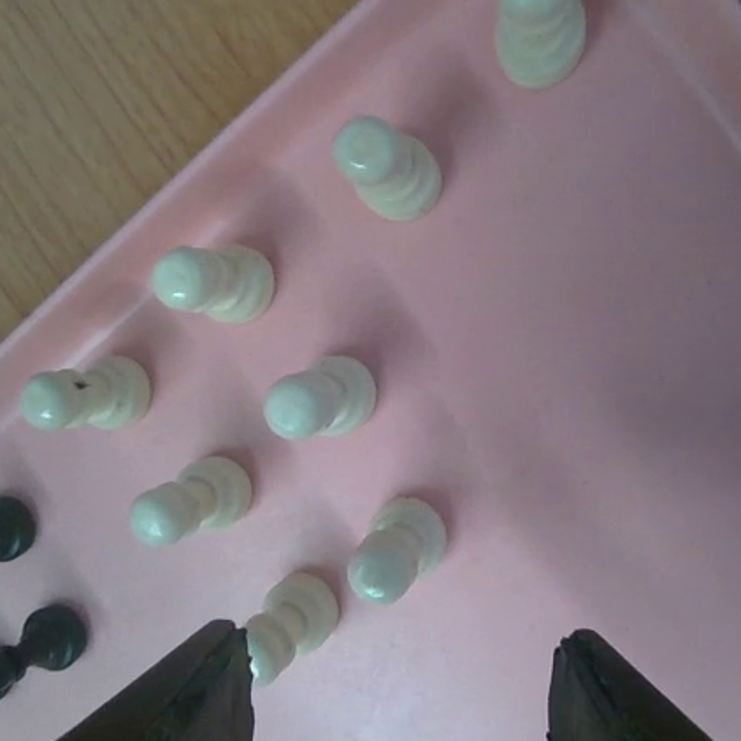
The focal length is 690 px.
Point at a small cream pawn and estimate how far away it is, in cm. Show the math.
Pixel: (107, 395)
Endpoints: (21, 395), (149, 391)
Apparent span = √((149 − 21)² + (395 − 391)²) = 128 px
True span ≈ 2.7 cm
Distance from the camera = focal length × true span ÷ apparent span = 690 × 2.7 ÷ 128 = 14.6 cm
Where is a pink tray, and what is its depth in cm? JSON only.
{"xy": [657, 343], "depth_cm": 12.6}
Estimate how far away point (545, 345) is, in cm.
13.1
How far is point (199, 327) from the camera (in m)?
0.149
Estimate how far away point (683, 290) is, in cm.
12.4
